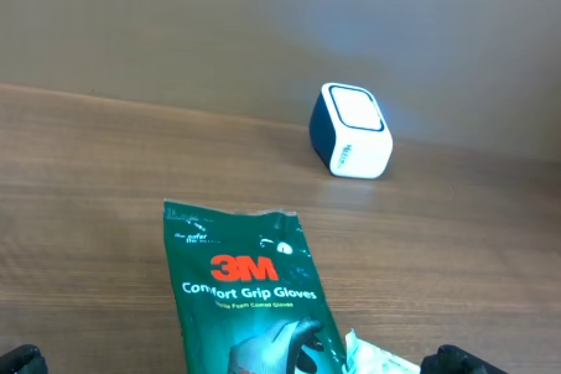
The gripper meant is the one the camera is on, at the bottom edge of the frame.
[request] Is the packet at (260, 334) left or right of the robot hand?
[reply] Right
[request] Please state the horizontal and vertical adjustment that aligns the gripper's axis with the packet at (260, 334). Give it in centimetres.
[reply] 1.5 centimetres to the right, 12.5 centimetres down
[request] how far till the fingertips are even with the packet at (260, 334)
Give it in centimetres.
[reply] About 15.2 centimetres
